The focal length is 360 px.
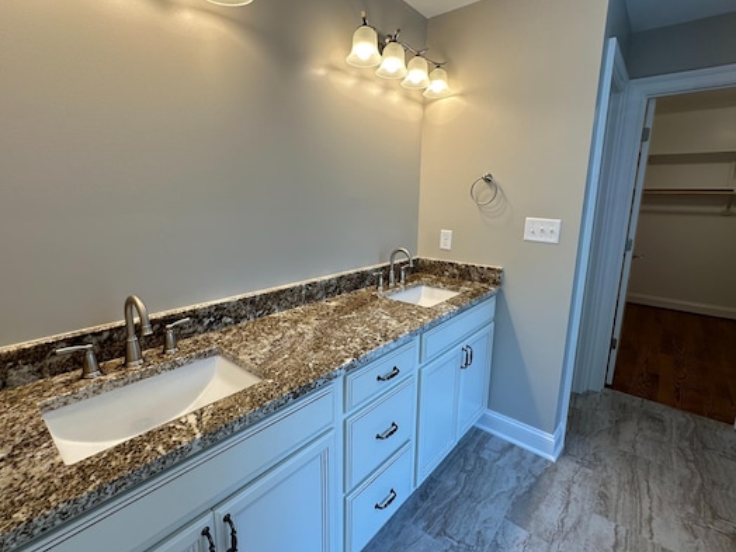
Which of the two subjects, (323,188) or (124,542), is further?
(323,188)

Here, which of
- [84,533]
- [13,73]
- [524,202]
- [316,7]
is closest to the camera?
[84,533]

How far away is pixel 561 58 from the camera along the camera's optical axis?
1694mm

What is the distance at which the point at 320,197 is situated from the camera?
5.47 feet

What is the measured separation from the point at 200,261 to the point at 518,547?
5.59 ft

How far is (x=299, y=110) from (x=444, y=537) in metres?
1.91

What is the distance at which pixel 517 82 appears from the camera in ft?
6.00

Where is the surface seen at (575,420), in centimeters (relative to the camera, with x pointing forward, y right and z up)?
(236, 133, -93)

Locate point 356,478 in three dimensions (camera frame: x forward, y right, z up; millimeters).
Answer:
(1258, -44, -699)

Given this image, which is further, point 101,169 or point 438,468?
point 438,468

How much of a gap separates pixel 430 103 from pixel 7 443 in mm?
2276

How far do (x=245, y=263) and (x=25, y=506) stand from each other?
944 mm

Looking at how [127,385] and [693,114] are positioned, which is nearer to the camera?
[127,385]

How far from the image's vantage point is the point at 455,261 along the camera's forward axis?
2202mm

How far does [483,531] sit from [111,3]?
2317 millimetres

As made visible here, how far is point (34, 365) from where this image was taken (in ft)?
3.13

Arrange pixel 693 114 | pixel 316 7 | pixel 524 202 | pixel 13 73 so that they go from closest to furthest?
1. pixel 13 73
2. pixel 316 7
3. pixel 524 202
4. pixel 693 114

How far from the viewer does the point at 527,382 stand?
2050mm

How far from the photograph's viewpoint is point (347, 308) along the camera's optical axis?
1.64 m

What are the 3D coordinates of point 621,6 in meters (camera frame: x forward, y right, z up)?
(1.85, 1.33, 1.42)

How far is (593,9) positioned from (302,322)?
6.22 feet

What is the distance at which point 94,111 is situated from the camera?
3.22 feet

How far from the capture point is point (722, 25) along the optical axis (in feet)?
6.68
